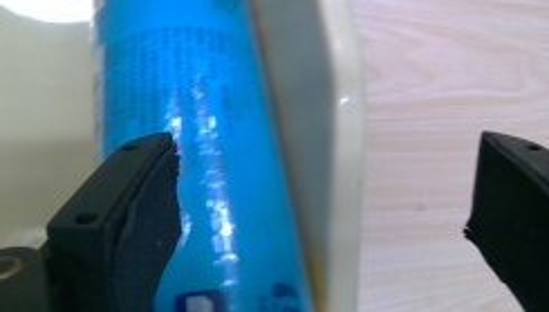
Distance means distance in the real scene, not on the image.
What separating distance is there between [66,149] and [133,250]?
0.200 m

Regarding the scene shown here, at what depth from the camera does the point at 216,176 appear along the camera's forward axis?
0.384ft

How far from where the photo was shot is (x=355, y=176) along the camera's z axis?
0.440 ft

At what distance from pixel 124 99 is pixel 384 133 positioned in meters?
0.207

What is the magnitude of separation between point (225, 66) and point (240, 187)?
0.047m

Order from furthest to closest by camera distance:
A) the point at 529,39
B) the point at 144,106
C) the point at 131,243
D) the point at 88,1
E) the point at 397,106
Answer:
the point at 529,39 > the point at 397,106 > the point at 88,1 > the point at 144,106 > the point at 131,243

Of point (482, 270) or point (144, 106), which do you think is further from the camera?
point (482, 270)

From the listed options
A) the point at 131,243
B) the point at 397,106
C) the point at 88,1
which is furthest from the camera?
the point at 397,106

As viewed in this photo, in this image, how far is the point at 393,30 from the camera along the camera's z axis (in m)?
0.303

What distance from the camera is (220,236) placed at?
0.108 m

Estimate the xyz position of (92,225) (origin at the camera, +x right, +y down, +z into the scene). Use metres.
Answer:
(-0.025, 0.009, 0.067)

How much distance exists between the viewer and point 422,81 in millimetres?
315

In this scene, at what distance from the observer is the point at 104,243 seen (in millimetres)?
67

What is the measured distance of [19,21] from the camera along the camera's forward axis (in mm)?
238

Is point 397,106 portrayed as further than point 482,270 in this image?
No

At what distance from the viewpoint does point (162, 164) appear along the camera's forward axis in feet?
0.296

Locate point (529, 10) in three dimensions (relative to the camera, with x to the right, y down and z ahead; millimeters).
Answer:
(179, -102, 333)

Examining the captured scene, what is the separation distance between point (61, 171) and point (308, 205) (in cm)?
16.5

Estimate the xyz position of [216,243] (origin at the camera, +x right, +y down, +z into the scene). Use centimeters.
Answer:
(-1.3, 1.9, 10.7)

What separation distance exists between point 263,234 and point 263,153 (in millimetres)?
32

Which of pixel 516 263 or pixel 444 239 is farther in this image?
pixel 444 239

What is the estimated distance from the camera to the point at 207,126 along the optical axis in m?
0.126

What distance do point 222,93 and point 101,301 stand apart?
0.083 metres
